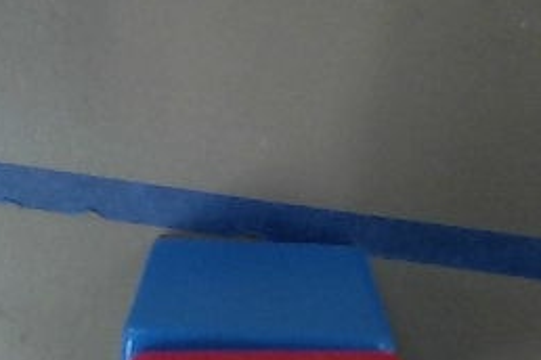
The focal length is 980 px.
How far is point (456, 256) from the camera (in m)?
0.218
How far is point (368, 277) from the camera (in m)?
0.201
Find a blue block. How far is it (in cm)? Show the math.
Position in the image: (210, 294)
Edges: (134, 300), (377, 289)
Size in the image = √((377 - 134)² + (300 - 289)²) = 243 px
Actual size ≈ 4.9 cm
Depth = focal length · actual size / size in the image = 980 · 4.9 / 243 = 19.8 cm
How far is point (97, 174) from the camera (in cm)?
21.7
